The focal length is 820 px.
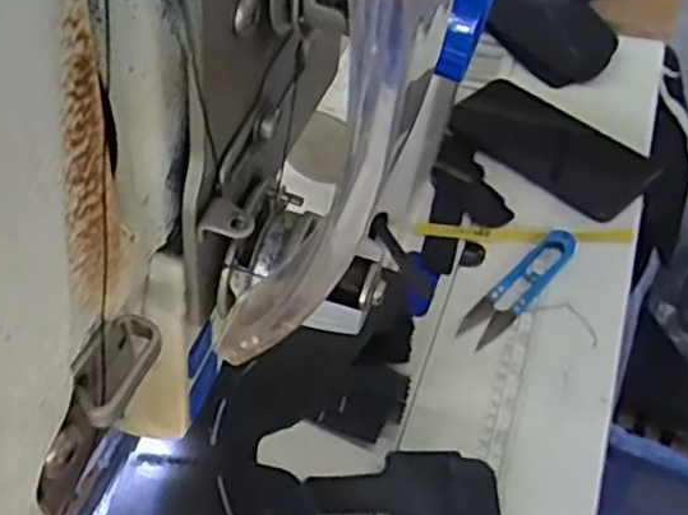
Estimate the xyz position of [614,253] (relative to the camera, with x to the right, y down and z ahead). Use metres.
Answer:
(0.187, -0.003, 0.565)

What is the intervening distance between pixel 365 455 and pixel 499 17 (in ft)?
1.387

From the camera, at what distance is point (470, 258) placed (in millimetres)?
570

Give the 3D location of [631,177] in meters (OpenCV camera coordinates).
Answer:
(0.213, -0.059, 0.608)

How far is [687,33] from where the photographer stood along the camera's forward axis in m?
0.982

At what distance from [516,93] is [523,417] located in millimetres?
302

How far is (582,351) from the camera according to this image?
0.519m

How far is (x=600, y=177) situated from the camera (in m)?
0.605

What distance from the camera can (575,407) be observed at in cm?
49.4

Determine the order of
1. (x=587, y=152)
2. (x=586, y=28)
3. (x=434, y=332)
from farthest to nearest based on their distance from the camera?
(x=586, y=28) → (x=587, y=152) → (x=434, y=332)

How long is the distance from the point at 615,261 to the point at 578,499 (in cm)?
17.0

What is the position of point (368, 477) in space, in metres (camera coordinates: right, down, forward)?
(0.013, 0.121, 0.452)

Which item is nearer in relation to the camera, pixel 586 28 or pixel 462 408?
pixel 462 408

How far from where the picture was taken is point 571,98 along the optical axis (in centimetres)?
67.0

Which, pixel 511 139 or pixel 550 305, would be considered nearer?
pixel 550 305

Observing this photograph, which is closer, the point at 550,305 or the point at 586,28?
the point at 550,305

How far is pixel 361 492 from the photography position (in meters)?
0.447

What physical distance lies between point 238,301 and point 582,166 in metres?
0.517

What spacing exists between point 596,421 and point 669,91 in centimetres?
32.9

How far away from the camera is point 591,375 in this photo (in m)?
0.508

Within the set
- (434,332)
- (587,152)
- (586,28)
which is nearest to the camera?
(434,332)

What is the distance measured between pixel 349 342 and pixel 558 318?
144 mm

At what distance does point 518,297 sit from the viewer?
0.546 metres
